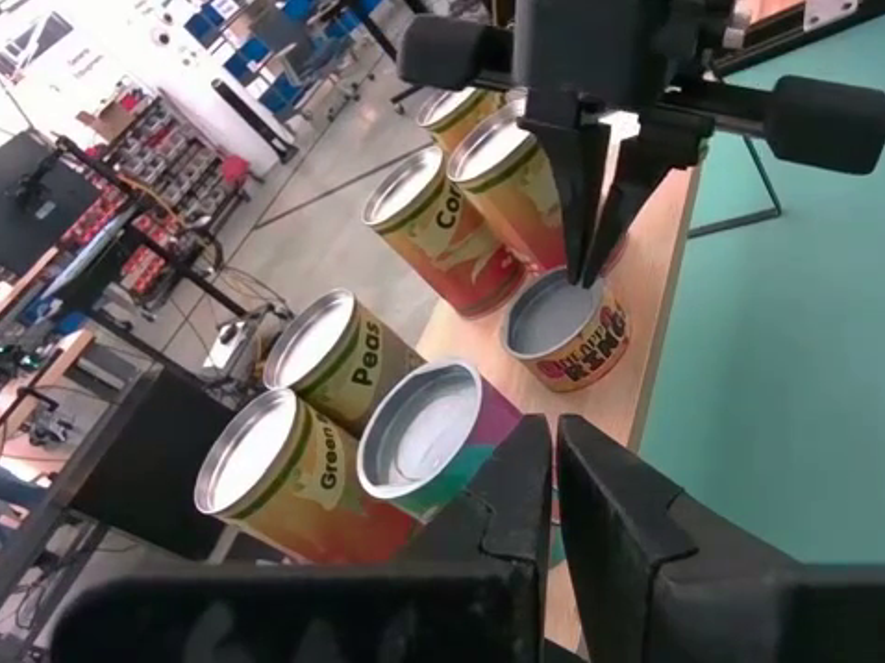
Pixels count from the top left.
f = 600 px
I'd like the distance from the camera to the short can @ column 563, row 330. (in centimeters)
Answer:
31.1 centimeters
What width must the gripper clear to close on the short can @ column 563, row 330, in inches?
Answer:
2.6 inches
